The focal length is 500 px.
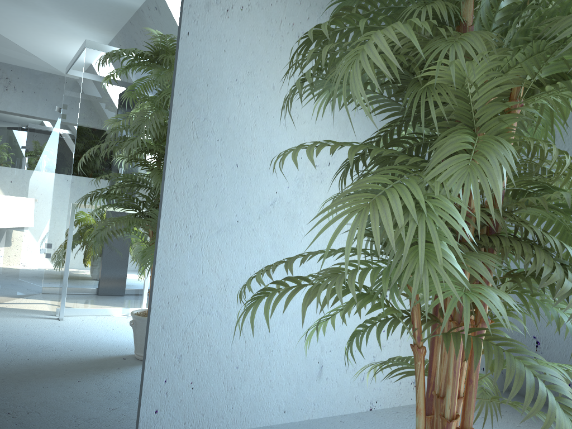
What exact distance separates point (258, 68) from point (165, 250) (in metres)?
0.83

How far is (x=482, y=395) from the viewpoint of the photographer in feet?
4.42

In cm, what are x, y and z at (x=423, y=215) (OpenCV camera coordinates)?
(22, 0, 78)

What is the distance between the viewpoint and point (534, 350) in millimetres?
2629

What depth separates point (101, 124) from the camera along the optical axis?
1.73 m

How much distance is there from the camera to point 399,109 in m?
1.26

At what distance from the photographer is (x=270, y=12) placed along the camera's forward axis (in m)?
2.05

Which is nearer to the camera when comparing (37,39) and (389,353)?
(37,39)

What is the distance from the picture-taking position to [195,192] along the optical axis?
1.90 m

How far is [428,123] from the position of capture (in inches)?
48.1

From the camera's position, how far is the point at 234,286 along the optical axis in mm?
2007

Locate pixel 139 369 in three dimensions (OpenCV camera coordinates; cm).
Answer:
(-54, 57, 183)

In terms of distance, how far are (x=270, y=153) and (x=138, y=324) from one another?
0.85m

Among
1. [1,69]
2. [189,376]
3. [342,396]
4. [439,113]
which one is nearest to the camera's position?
[439,113]

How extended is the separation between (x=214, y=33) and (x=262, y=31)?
21cm

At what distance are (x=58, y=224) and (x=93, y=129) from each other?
0.35 metres

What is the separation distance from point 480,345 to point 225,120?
1.33m

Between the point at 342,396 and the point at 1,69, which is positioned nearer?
the point at 1,69

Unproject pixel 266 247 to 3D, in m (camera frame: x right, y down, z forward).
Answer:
(-0.08, 0.14, 2.08)

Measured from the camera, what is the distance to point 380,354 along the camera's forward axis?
244cm

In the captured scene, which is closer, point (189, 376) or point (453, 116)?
point (453, 116)

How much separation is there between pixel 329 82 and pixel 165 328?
1.14 metres

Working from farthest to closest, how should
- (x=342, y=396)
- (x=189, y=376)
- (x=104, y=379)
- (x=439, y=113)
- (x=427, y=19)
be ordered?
1. (x=342, y=396)
2. (x=189, y=376)
3. (x=104, y=379)
4. (x=427, y=19)
5. (x=439, y=113)
